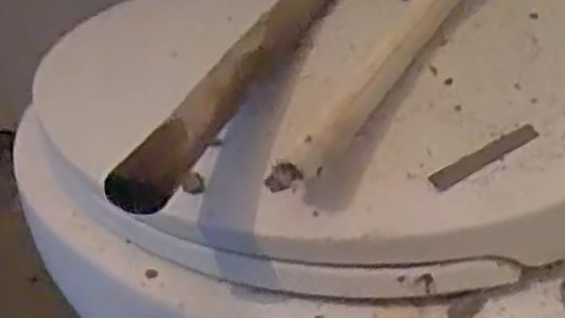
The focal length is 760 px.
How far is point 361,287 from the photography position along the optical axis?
419mm

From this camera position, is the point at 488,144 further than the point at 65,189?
No

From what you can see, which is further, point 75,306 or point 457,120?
point 75,306

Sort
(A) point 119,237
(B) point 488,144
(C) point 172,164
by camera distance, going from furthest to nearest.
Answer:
1. (A) point 119,237
2. (B) point 488,144
3. (C) point 172,164

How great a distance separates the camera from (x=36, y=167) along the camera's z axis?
53.0 cm

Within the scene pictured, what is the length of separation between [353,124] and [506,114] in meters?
0.09

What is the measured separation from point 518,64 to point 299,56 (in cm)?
14.1

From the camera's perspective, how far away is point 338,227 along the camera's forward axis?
15.90 inches

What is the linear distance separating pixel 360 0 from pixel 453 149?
0.16 m

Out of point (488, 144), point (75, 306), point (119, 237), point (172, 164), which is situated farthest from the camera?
point (75, 306)

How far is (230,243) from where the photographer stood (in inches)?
16.87

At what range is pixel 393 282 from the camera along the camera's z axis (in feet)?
1.35

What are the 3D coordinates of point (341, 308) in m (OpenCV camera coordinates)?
(0.033, 0.084, 0.428)

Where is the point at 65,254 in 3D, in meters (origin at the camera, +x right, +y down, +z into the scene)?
(-0.150, 0.066, 0.524)

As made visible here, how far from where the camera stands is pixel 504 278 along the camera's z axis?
16.25 inches

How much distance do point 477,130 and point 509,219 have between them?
0.07m

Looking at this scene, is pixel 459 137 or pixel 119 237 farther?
pixel 119 237

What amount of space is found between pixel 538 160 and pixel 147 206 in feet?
0.70

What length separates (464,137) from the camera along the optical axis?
43.5cm

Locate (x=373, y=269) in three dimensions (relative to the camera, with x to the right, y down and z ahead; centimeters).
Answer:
(4.9, 6.0, 41.1)

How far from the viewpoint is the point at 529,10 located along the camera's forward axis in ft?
1.76

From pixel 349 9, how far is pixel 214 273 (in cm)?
20.7

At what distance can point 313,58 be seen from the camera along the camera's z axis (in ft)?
1.56
